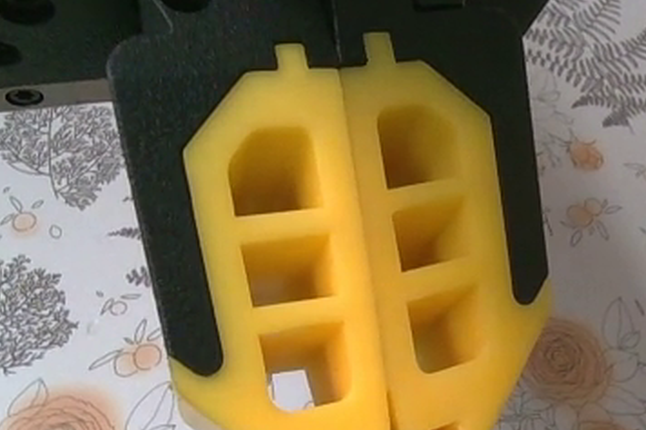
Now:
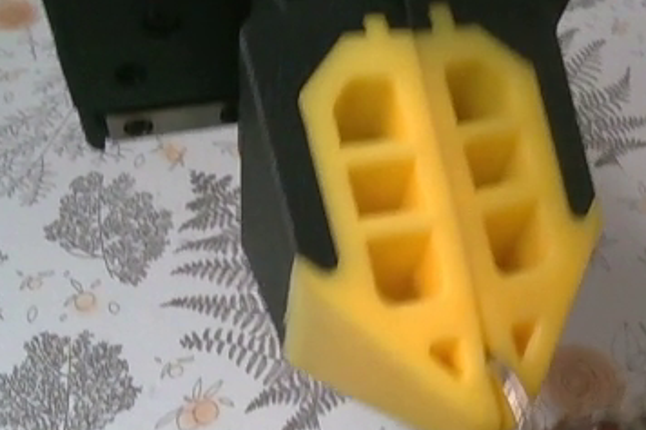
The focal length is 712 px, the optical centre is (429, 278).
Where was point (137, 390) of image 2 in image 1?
[72, 326]
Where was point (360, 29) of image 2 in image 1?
moved
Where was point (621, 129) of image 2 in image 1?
[635, 88]
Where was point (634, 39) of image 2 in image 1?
out of view
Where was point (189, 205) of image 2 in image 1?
hidden
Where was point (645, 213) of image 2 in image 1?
out of view
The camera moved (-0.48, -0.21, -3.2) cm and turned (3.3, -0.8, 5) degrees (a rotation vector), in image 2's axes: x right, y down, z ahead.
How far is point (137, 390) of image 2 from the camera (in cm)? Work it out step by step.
In image 1: (72, 326)
Lens distortion: small
Corrected for the turn = (72, 326) rotated by (-3.3, 0.8, -5) degrees = (89, 397)
Parallax in x = 89 - 137 = -48 px
Pixels from centre = 89 - 429 = -340 px
Depth = (focal length × move right - pixels from centre × move ahead) / parallax = (712 × (-0.48) - (-340) × (-3.2)) / (-48) = (-341.76 - 1088) / (-48) = -1429.76 / (-48) = 29.8 cm
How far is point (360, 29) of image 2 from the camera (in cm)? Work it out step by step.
In image 1: it moved, so can't triangulate
Depth by eye ≈ 10.7 cm
